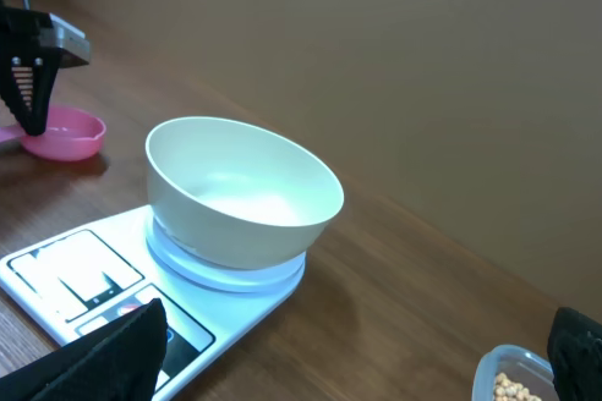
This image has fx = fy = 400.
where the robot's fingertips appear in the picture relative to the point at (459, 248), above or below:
below
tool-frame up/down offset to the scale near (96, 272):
104 mm down
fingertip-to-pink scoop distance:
405 mm
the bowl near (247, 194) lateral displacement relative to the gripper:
114 mm left
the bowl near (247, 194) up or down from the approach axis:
down
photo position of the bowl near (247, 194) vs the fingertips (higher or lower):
higher
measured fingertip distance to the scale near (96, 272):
264 mm
